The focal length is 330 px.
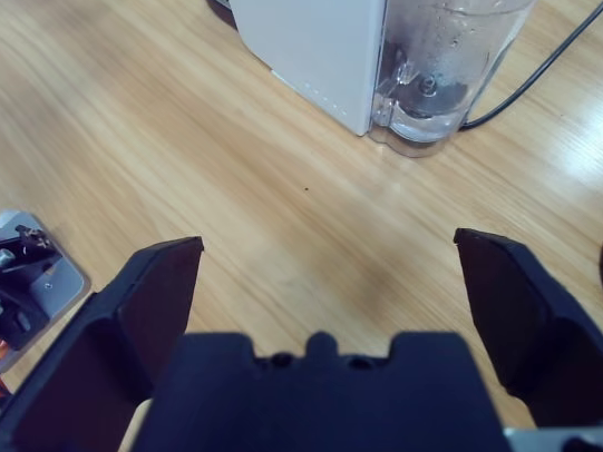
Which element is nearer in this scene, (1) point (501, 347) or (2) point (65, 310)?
(1) point (501, 347)

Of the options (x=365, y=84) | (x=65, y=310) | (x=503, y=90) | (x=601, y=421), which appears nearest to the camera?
(x=601, y=421)

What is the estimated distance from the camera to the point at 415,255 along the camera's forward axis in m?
0.281

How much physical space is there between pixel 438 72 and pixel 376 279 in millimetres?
160

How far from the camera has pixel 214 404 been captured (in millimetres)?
48

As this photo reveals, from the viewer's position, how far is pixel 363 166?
317mm

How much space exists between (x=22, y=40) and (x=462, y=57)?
502 millimetres

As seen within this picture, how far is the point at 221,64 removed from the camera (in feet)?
1.243

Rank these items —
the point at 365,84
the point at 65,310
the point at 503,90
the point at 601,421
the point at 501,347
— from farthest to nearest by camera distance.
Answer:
the point at 503,90 > the point at 65,310 > the point at 365,84 > the point at 501,347 > the point at 601,421

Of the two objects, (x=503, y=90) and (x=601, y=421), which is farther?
(x=503, y=90)

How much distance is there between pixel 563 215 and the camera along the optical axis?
0.280 metres

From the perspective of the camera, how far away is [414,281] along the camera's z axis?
273mm

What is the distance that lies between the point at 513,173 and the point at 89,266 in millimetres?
396

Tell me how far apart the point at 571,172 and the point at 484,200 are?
0.286ft

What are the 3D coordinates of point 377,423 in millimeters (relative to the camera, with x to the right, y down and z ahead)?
(11, 28, 44)

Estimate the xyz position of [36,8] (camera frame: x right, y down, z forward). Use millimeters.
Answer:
(-336, -276, 445)

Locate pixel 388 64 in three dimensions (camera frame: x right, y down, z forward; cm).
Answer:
(6.2, -11.5, 24.3)

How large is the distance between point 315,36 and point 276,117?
3.70 inches

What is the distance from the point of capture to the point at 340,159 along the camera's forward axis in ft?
1.058

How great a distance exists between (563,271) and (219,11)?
0.434 meters

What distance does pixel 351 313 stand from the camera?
269mm

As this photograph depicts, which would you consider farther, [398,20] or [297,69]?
[297,69]

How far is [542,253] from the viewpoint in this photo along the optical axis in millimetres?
270
